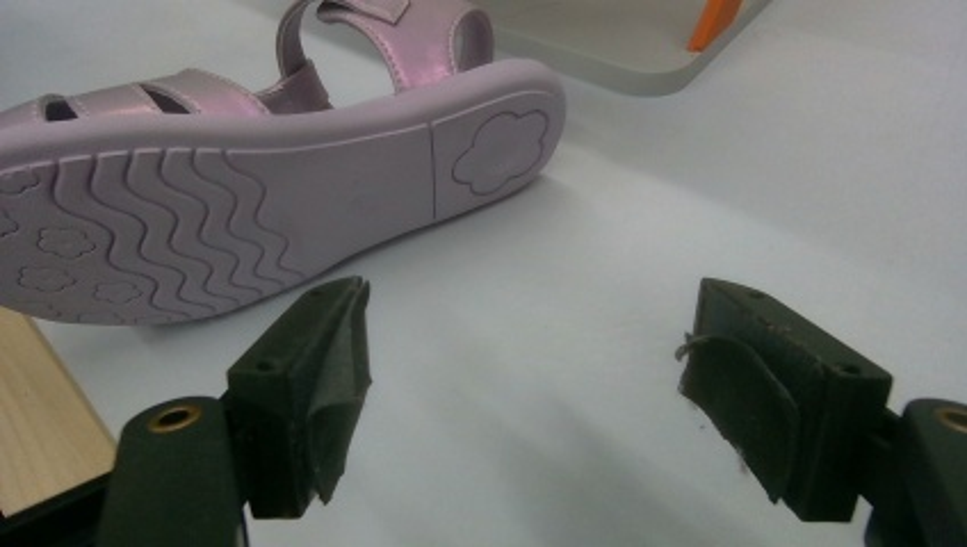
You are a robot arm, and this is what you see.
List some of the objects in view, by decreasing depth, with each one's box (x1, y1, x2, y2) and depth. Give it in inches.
white plastic tray: [474, 0, 769, 96]; 9.7 in
pink sandal: [0, 0, 566, 324]; 5.0 in

